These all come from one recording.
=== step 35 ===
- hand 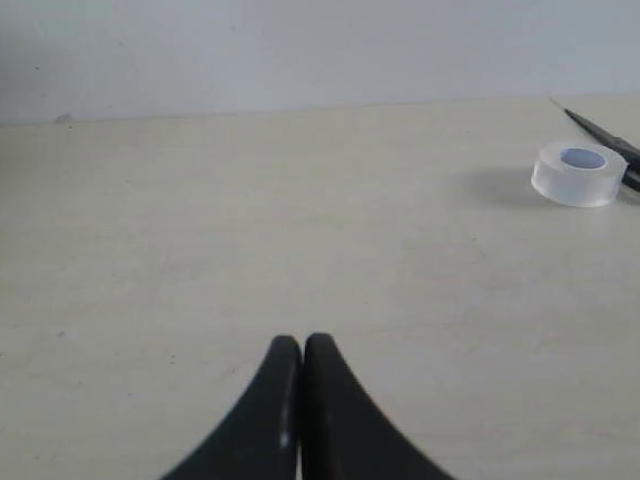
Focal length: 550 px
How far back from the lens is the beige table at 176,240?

About 0.451m.

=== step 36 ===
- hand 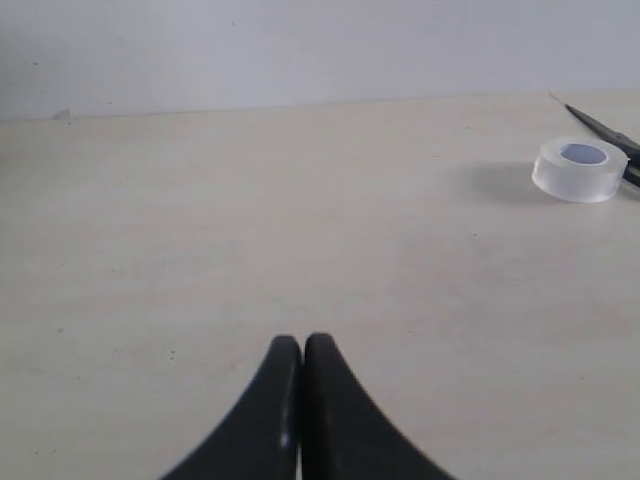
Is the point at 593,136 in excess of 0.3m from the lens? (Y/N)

Y.

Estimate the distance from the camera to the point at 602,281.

About 0.394m.

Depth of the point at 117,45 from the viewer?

About 0.594m.

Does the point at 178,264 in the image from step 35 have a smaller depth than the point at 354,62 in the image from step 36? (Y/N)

Y.

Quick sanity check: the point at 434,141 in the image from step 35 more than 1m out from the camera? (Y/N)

N.

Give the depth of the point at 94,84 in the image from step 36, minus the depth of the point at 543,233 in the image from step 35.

0.171m.

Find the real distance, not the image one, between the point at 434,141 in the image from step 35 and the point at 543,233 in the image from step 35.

About 0.178m.

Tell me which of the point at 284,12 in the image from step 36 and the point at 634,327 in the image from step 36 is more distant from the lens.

The point at 284,12 in the image from step 36.

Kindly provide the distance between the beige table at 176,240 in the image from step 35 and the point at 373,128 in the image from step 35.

About 0.273m.

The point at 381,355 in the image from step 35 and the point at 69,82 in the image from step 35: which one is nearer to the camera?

The point at 381,355 in the image from step 35.

